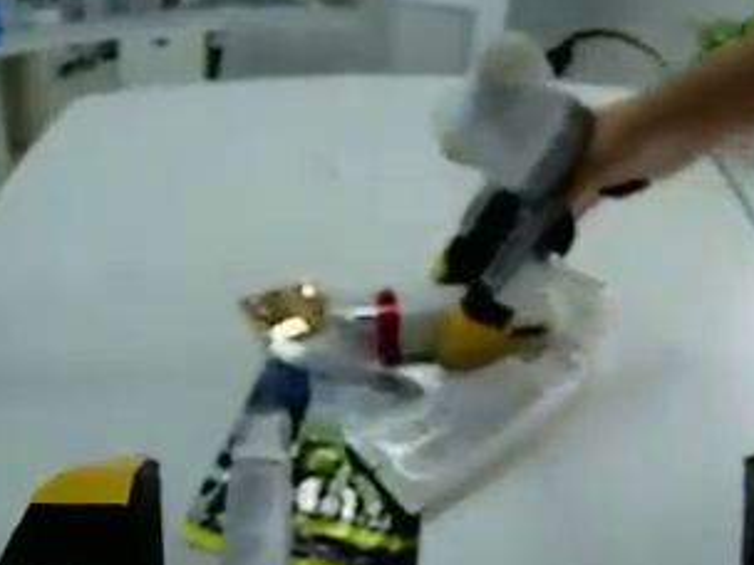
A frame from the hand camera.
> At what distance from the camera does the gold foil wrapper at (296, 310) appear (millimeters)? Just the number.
380
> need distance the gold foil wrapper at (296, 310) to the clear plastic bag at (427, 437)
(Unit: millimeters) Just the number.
160
